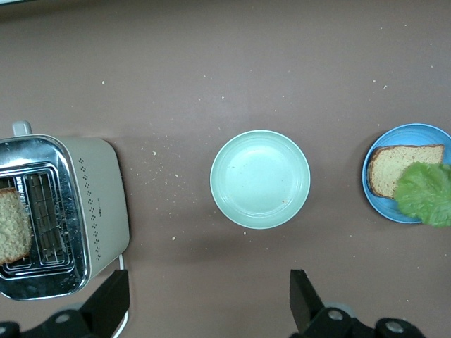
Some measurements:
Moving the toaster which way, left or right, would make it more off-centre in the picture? Left.
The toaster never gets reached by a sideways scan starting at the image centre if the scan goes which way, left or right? Right.
